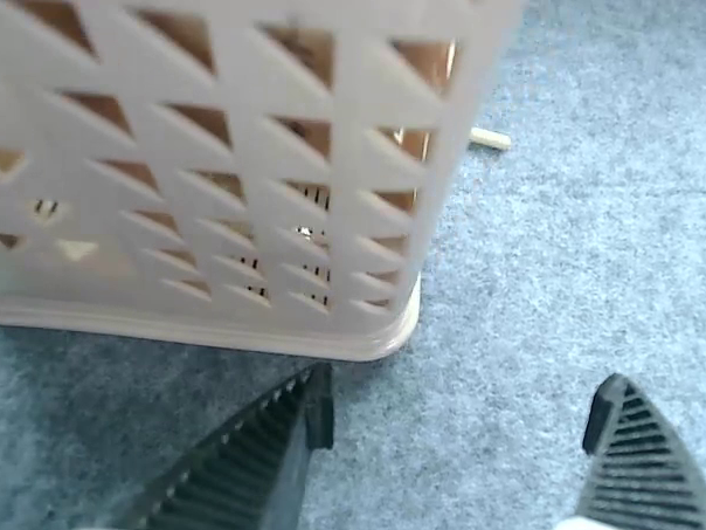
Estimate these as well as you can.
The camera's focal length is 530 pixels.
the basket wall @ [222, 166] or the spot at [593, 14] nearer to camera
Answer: basket wall @ [222, 166]
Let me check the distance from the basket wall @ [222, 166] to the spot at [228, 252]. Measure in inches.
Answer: 1.3
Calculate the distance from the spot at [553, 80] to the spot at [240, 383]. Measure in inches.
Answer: 7.3
